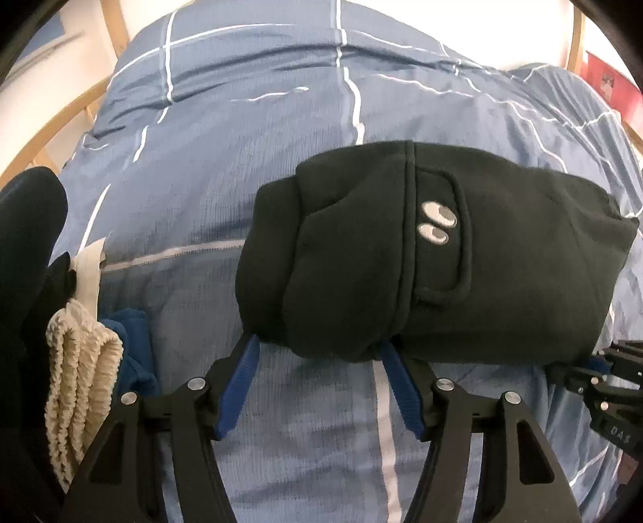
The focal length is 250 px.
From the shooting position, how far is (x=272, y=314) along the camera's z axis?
0.11 meters

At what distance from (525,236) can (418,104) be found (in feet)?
0.79

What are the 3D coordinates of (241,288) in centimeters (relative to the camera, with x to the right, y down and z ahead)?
(-3.7, 0.8, 11.5)

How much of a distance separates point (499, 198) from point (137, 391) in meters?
0.28

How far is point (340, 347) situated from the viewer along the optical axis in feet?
0.35

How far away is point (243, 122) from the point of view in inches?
9.65

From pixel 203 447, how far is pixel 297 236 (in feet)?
0.33

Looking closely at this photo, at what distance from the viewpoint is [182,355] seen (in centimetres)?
14.2

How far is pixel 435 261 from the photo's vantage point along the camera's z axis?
108mm

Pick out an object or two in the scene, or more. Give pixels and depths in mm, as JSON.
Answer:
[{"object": "folded black fleece pants", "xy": [434, 258], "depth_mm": 109}, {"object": "blue bed", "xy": [225, 169], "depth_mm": 196}]

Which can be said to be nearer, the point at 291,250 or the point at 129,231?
the point at 291,250

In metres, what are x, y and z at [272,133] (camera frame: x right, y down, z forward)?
(-0.046, -0.139, 0.216)

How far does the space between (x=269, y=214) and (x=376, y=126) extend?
0.538 feet

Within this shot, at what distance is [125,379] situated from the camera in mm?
111

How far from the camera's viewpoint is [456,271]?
108 millimetres

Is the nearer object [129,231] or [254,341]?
[254,341]

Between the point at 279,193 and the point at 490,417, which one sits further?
the point at 279,193

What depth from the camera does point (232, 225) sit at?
17.7 cm
